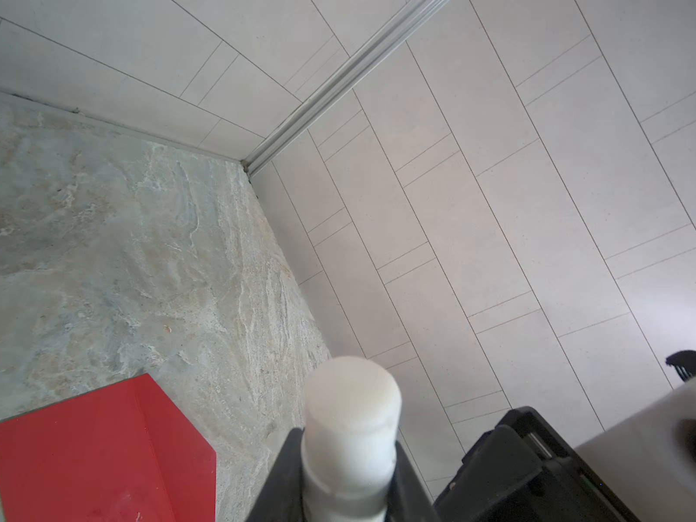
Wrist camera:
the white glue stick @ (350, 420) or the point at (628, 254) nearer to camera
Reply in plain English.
Between the white glue stick @ (350, 420) and the point at (628, 254), the one that comes first in depth is the white glue stick @ (350, 420).
